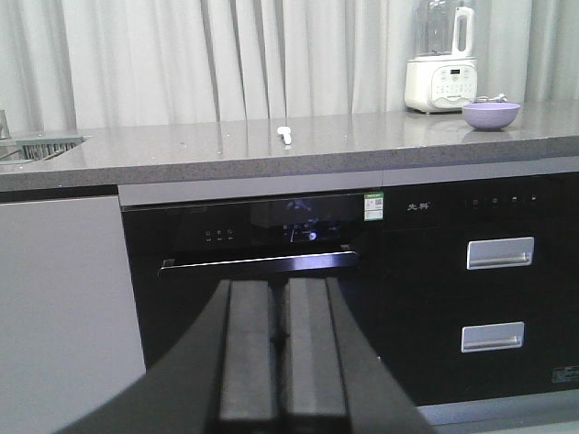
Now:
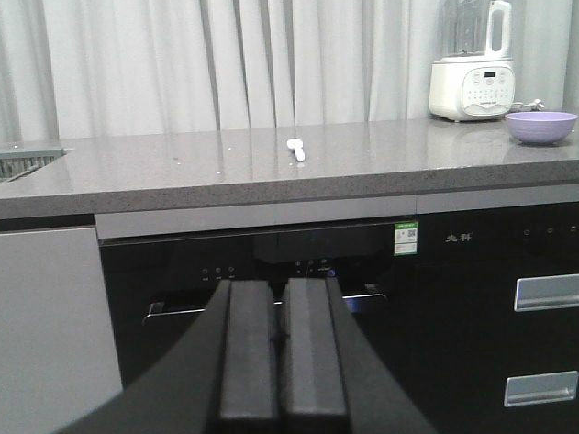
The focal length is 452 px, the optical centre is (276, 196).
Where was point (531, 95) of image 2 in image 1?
[496, 91]
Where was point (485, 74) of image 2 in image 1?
[451, 71]
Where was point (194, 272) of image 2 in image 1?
[199, 234]
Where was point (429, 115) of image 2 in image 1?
[405, 108]
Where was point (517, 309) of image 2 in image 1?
[469, 267]
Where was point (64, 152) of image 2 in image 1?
[84, 139]
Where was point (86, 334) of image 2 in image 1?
[110, 286]
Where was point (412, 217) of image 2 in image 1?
[379, 189]
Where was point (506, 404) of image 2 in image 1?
[463, 350]
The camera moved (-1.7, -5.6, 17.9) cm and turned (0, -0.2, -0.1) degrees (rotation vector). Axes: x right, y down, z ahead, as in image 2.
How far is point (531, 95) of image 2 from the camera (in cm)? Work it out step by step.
Match in image 1: (496, 91)
Lens distortion: small
Corrected for the turn = (496, 91) rotated by (0, 0.2, 0.1) degrees = (498, 91)
Shift in x = 498 - 531 = -33 px
Pixels from centre = 498 - 276 = 222 px
Depth = (focal length * move right - pixels from centre * move ahead) / shift = (452 * (-1.7) - 222 * 17.9) / (-33) = (-768.4 - 3973.8) / (-33) = -4742.2 / (-33) = 143.7 cm
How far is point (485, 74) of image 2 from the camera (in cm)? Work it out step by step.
Match in image 1: (451, 71)
Lens distortion: small
Corrected for the turn = (451, 71) rotated by (0, 0.2, 0.1) degrees = (453, 71)
Shift in x = 453 - 485 = -32 px
Pixels from centre = 453 - 276 = 177 px
Depth = (focal length * move right - pixels from centre * move ahead) / shift = (452 * (-1.7) - 177 * 17.9) / (-32) = (-768.4 - 3168.3) / (-32) = -3936.7 / (-32) = 123.0 cm
